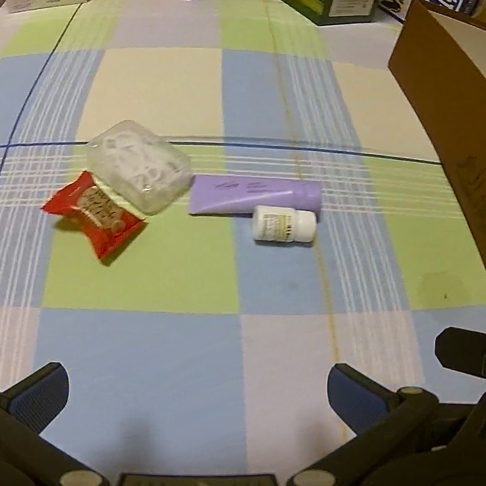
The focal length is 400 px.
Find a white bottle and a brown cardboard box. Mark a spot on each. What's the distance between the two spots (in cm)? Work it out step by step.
White bottle: at (275, 224), depth ~ 29.8 cm
Brown cardboard box: at (447, 57), depth ~ 32.6 cm
Difference across the image ~ 29.0 cm
Depth difference = 32.6 - 29.8 = 2.8 cm
Straight-line distance = sqrt(difference across the image**2 + depth difference**2) = sqrt(29.0**2 + 2.8**2) = 29.1 cm
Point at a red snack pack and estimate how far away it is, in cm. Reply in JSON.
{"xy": [106, 224], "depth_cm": 29.2}
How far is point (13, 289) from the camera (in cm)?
28.5
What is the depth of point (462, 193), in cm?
34.7
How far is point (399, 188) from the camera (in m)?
0.357
